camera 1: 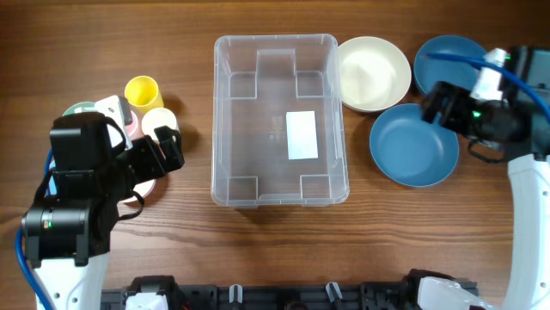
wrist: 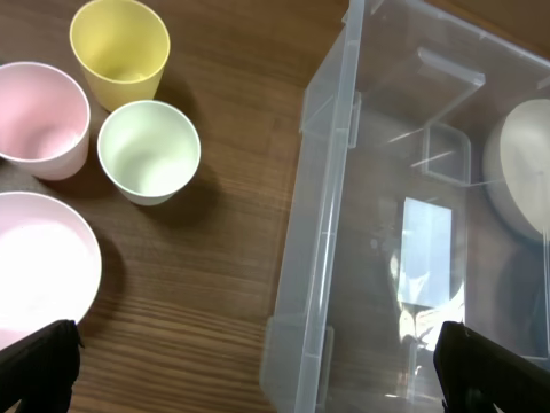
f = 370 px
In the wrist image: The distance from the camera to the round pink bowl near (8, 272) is 296mm.
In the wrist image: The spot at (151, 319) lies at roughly 329mm from the camera.
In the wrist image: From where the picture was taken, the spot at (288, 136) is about 418mm away.
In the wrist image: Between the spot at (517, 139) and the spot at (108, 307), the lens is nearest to the spot at (108, 307).
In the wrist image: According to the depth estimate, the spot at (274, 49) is 439mm from the camera.
